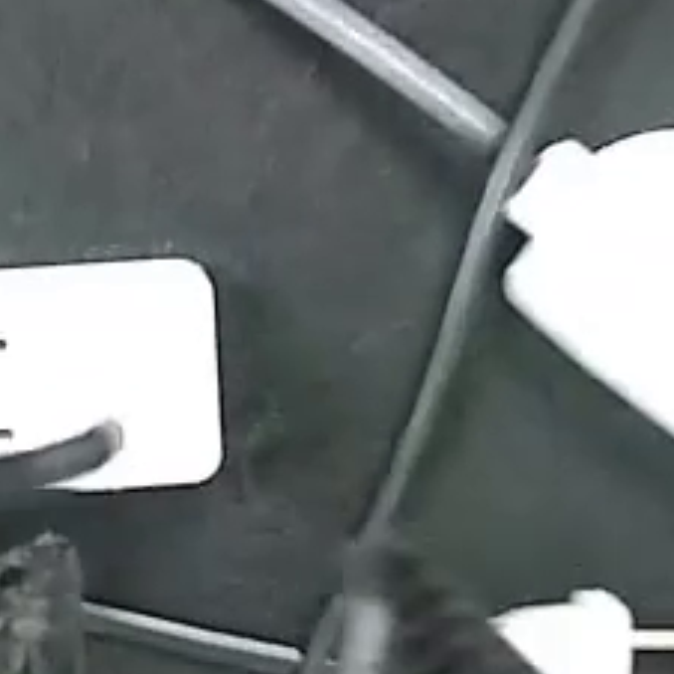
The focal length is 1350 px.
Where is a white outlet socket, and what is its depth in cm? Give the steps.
Pixel: (37, 371)
Edges: (2, 270), (13, 454)
Apparent span = √((13 - 2)² + (454 - 270)²) = 184 px
Physical span ≈ 2.5 cm
Depth = focal length × physical span / apparent span = 1350 × 2.5 / 184 = 18.3 cm
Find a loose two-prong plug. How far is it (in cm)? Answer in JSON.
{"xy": [594, 660], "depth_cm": 19.9}
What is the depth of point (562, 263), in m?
0.186
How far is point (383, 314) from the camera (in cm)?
20.3
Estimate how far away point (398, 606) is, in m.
0.117
